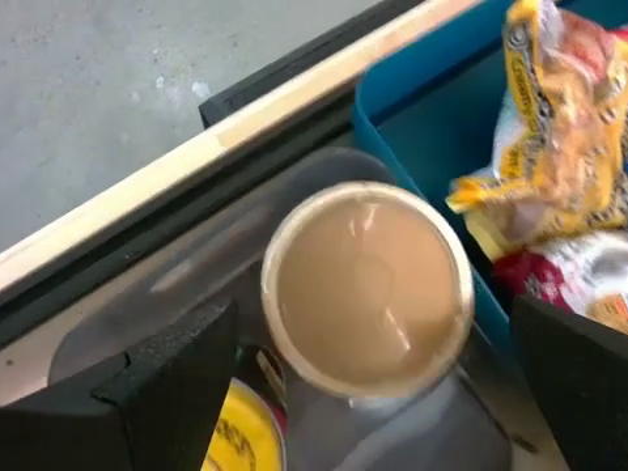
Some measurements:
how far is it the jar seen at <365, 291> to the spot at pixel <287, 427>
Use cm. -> Estimated: 13.3 cm.
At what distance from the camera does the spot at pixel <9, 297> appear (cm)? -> Roughly 20.8 cm from the viewpoint.
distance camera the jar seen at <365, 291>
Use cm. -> Roughly 11.4 cm.
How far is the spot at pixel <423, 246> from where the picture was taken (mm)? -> It's roughly 116 mm from the lens.
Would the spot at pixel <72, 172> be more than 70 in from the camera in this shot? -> No
